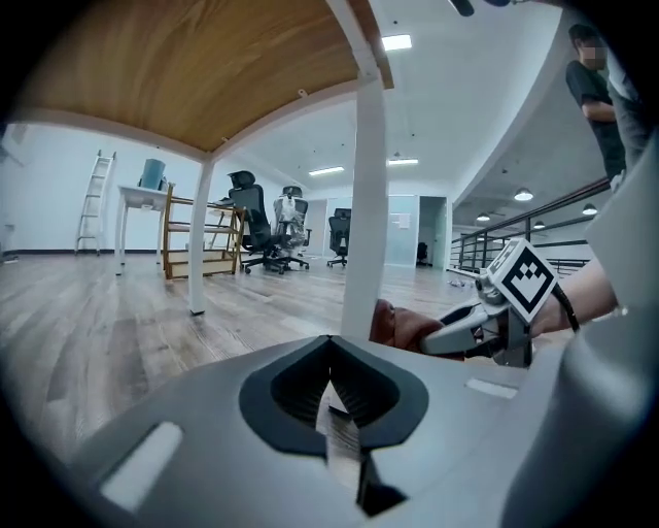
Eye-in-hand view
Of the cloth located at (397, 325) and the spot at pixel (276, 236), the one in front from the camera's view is the cloth located at (397, 325).
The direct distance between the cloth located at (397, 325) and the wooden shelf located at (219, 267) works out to 158 cm.
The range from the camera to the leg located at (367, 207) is 22 cm.
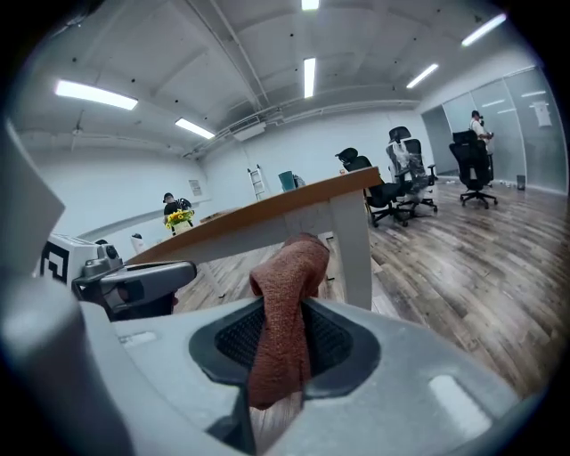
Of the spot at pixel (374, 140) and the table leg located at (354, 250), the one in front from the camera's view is the table leg located at (354, 250).
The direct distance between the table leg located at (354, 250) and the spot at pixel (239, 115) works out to 461 cm.
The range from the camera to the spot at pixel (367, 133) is 321 cm.
